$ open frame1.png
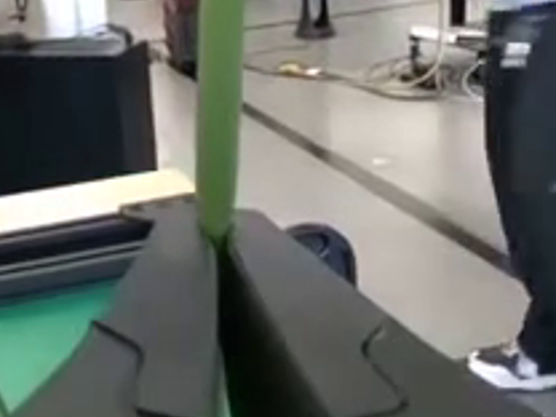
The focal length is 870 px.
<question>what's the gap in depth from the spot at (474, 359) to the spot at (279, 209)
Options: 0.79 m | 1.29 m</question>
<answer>0.79 m</answer>
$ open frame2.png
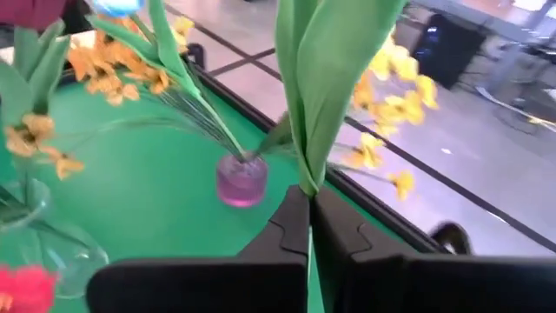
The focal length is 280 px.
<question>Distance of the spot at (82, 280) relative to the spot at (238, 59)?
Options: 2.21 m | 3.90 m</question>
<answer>2.21 m</answer>
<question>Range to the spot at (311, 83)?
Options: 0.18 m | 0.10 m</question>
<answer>0.10 m</answer>
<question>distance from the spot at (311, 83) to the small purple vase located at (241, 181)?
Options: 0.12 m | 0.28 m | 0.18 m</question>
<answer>0.28 m</answer>
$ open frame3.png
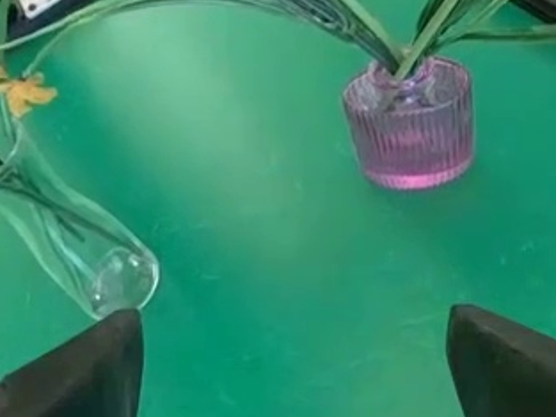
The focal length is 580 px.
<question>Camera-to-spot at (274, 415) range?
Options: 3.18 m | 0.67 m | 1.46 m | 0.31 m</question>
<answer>0.31 m</answer>
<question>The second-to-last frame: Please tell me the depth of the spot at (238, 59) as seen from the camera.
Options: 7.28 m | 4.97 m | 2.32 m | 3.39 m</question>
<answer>2.32 m</answer>
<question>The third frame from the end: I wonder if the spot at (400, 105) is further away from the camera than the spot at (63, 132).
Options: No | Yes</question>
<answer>Yes</answer>
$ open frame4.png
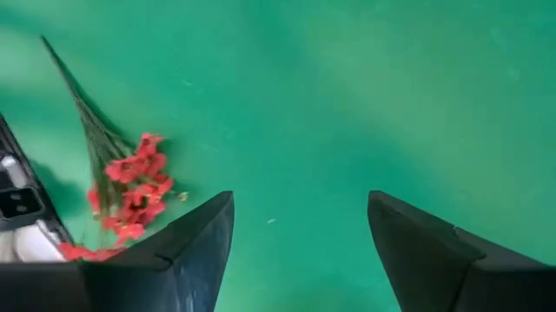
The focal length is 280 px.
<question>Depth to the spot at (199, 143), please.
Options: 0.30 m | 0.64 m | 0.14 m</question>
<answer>0.30 m</answer>
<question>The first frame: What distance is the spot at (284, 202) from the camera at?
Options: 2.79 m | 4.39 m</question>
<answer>2.79 m</answer>
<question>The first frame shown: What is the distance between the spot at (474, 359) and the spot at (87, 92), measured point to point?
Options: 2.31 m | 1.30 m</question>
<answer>1.30 m</answer>
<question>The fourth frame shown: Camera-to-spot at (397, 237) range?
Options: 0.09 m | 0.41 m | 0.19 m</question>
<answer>0.09 m</answer>
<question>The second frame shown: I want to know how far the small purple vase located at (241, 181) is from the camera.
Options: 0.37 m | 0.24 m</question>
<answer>0.37 m</answer>
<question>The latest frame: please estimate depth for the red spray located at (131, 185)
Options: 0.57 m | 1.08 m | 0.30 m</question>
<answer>0.30 m</answer>
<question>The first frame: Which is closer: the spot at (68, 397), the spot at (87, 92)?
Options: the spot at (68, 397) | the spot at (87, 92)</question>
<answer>the spot at (68, 397)</answer>
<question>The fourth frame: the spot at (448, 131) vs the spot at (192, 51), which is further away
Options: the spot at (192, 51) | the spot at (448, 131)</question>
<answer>the spot at (192, 51)</answer>
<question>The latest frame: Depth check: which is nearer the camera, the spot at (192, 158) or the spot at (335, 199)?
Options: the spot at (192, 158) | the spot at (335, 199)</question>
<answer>the spot at (335, 199)</answer>
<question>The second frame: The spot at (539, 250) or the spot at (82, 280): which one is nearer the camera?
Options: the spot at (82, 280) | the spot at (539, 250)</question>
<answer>the spot at (82, 280)</answer>
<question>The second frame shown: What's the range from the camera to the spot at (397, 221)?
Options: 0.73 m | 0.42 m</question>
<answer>0.42 m</answer>
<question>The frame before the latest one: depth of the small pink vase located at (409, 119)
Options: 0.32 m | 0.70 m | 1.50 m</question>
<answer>0.32 m</answer>
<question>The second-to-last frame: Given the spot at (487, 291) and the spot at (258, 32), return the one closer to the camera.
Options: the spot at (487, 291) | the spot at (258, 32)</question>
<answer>the spot at (487, 291)</answer>
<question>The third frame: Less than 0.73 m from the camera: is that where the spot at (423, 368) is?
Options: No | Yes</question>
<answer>Yes</answer>
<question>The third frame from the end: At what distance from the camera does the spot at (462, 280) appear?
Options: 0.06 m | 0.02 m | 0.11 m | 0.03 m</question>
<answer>0.03 m</answer>
